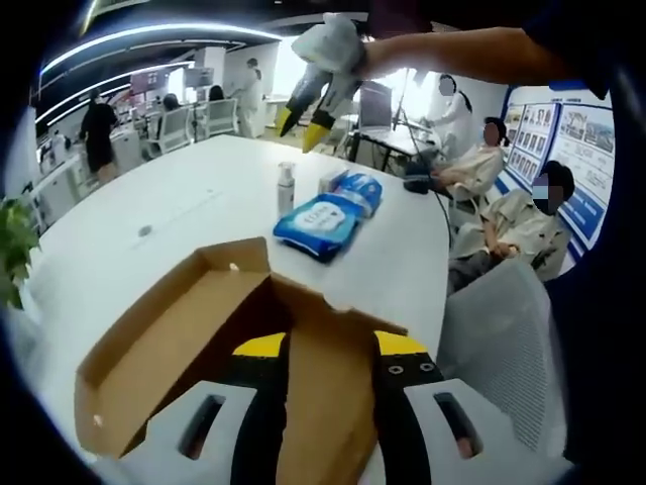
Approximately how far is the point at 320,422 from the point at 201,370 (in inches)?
5.31

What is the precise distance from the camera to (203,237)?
14.34 inches

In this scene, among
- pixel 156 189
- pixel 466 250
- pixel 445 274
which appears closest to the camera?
pixel 445 274

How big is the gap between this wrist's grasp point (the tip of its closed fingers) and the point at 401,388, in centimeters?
7.1

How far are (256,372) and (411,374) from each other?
0.061 m

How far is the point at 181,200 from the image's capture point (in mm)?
452

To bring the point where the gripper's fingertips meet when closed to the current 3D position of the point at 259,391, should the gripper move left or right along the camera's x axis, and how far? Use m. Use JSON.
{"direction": "left", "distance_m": 0.023}

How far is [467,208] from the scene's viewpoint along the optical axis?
1484 millimetres

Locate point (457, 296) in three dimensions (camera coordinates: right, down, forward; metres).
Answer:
(0.220, 0.097, 0.315)

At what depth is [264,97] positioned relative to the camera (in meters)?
3.604

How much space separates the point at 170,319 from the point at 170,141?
262.7 cm

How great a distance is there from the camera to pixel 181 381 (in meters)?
0.114

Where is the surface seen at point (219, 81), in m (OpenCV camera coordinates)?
(-2.116, -3.013, 2.778)

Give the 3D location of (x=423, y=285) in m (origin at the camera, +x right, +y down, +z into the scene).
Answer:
(0.165, 0.080, 0.352)

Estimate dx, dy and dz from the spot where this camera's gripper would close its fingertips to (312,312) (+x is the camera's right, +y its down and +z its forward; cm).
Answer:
(-1.8, 2.8, 9.8)

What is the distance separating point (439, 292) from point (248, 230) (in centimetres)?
38.0

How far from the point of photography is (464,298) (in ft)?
0.970

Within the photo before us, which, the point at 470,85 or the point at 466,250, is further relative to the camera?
the point at 470,85

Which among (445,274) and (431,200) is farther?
(431,200)

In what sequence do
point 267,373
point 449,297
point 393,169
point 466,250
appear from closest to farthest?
1. point 267,373
2. point 449,297
3. point 466,250
4. point 393,169

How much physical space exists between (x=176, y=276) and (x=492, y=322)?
1.482ft

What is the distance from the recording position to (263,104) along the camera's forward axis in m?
3.352

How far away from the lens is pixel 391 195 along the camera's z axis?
61.1 centimetres

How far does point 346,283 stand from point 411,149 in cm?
68.4

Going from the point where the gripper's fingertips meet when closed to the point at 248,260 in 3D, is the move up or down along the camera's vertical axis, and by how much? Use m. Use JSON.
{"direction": "up", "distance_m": 0.027}

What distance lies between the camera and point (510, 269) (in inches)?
9.22

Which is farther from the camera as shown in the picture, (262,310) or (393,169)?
(393,169)
